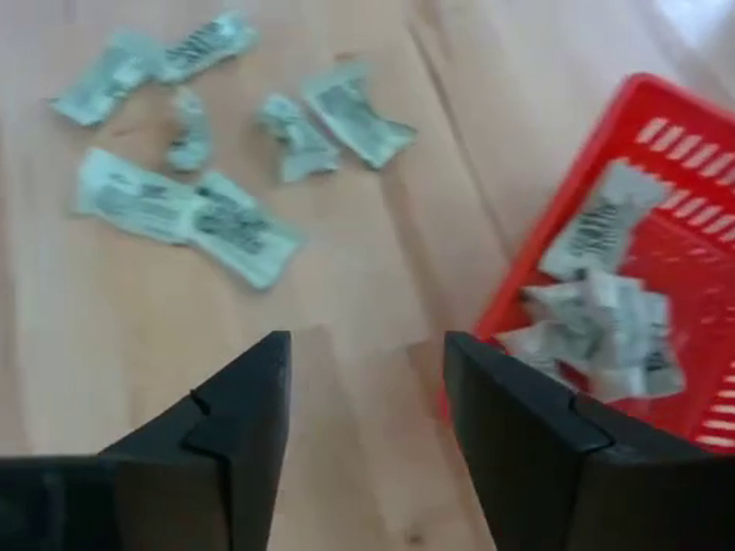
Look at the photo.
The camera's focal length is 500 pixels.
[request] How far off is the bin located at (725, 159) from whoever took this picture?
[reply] I'd estimate 8.0 in.
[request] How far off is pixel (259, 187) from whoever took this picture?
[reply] I'd estimate 9.3 in.
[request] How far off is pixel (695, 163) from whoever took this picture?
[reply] I'd estimate 8.2 in.
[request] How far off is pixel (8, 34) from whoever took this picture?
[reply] I'd estimate 10.2 in.
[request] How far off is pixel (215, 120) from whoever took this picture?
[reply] I'd estimate 9.7 in.
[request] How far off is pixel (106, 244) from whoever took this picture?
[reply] I'd estimate 8.9 in.
